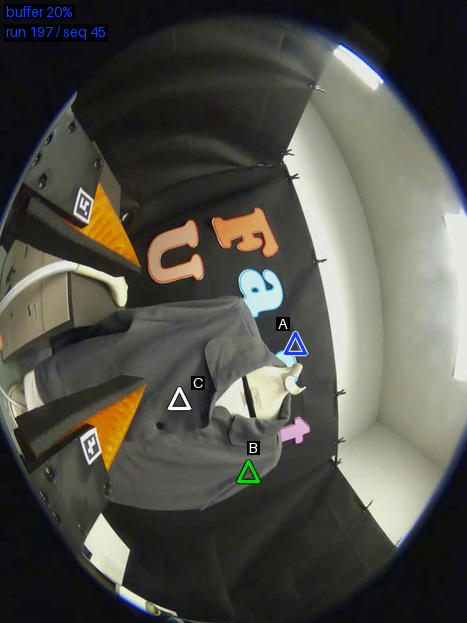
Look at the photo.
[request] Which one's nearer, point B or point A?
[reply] point B
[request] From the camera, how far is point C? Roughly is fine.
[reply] 340 mm
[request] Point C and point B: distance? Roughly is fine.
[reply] 244 mm
